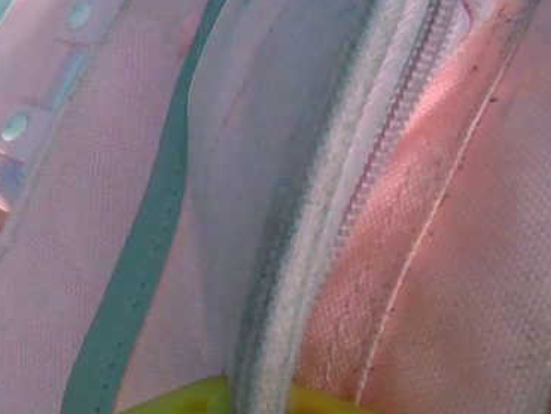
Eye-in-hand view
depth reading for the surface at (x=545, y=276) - 8.2cm
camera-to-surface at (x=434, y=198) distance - 9.4cm
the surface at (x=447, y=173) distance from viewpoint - 9.5cm
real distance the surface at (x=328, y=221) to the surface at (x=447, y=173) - 3.2cm
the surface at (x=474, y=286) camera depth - 8.7cm
